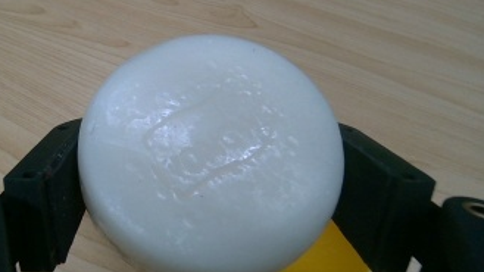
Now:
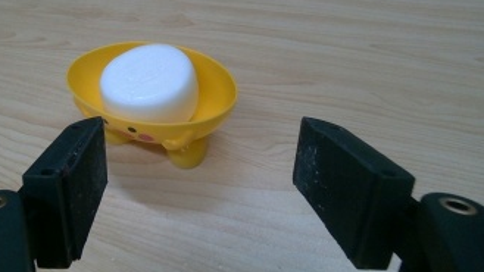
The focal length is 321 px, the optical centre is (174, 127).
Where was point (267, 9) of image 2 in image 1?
[360, 20]
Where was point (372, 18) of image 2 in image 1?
out of view
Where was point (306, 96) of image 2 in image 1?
hidden
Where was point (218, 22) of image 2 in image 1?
[292, 30]
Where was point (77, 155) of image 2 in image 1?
on the gripper
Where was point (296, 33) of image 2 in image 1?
[403, 70]
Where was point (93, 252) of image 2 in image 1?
out of view
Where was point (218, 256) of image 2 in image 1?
out of view
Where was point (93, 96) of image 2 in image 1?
hidden
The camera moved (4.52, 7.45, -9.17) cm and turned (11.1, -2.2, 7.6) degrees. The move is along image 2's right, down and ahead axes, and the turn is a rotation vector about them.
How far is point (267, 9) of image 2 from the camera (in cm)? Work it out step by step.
Same point in image 1: (360, 20)
Lens distortion: small
Without the rotation = (360, 20) rotated by (-11.1, 2.2, -7.6) degrees = (355, 61)
Shift in x = 355 - 267 = 88 px
Pixels from centre = 355 - 174 = 181 px
Depth = (focal length * move right - pixels from centre * move ahead) / shift = (321 * 4.52 - 181 * (-9.17)) / 88 = (1450.92 - (-1659.77)) / 88 = 3110.69 / 88 = 35.3 cm
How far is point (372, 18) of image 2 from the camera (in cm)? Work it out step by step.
Same point in image 1: out of view, so can't triangulate
Depth: about 31.2 cm
